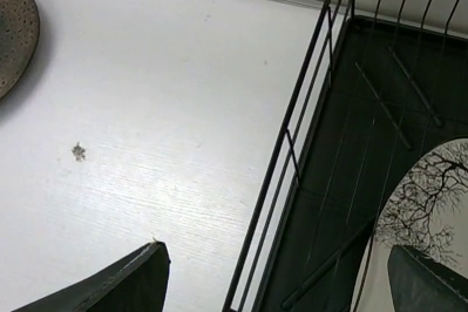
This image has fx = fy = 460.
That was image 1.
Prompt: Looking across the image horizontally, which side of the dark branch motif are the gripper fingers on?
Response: left

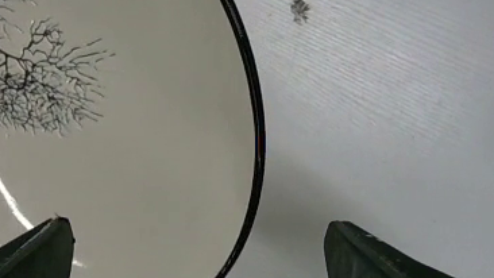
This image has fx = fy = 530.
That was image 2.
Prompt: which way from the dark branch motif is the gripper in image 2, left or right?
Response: right

